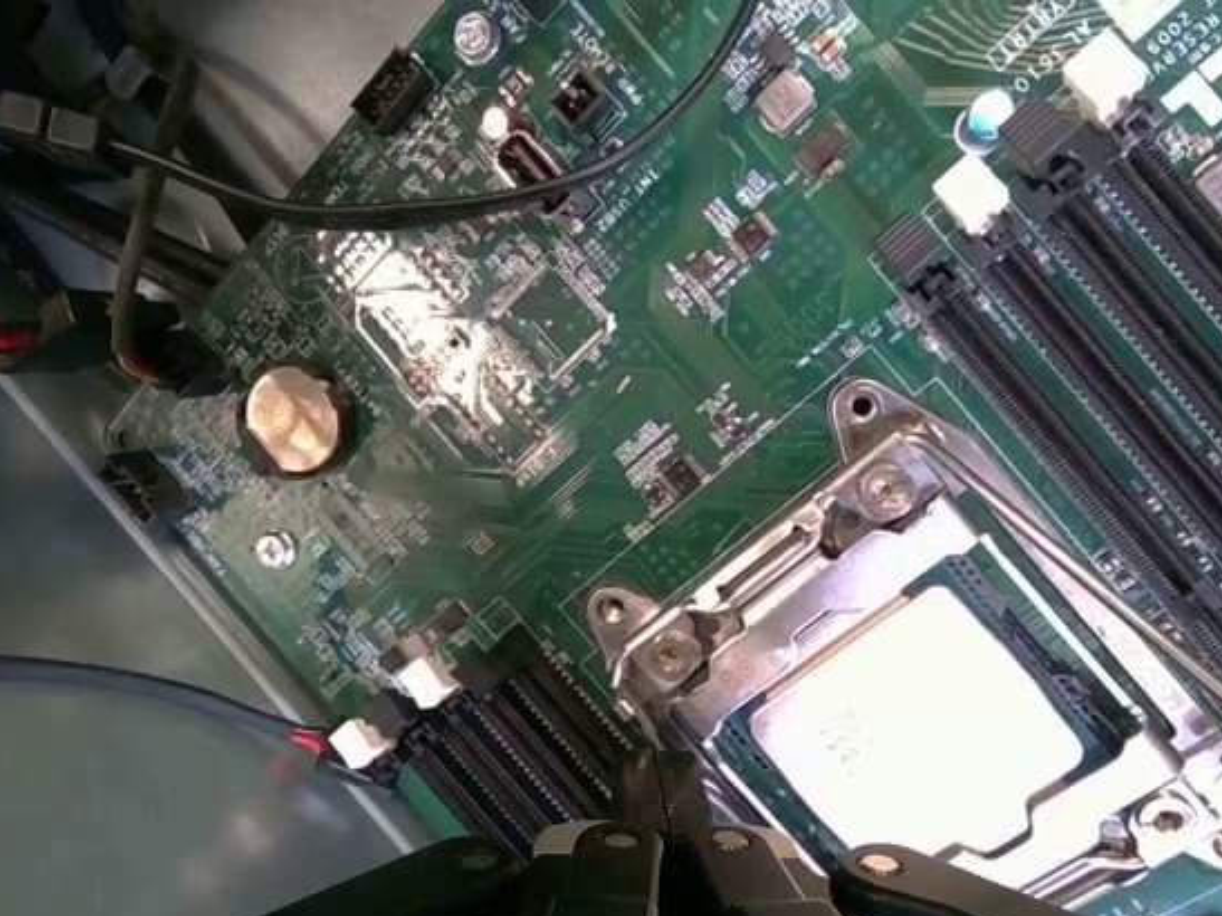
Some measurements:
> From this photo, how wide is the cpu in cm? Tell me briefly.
Somewhere near 4.3 centimetres.
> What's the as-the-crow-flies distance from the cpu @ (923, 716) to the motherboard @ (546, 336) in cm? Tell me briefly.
About 9.2 centimetres.
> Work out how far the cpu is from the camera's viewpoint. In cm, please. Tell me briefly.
It's roughly 14.6 centimetres from the lens.
